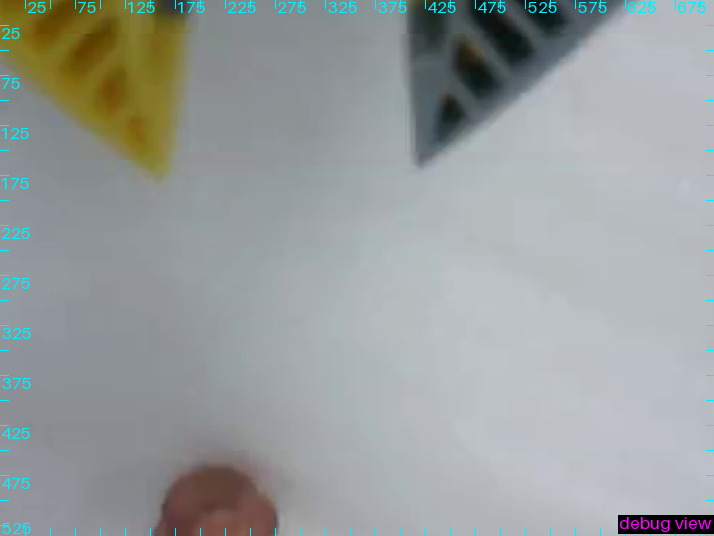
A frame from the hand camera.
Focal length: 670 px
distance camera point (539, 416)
about 7 inches
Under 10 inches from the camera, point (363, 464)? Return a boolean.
true
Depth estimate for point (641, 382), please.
about 7 inches
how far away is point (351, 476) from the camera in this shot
about 7 inches
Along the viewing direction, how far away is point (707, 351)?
about 7 inches
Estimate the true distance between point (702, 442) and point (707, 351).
about 1 inch
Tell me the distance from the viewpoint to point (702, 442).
about 7 inches
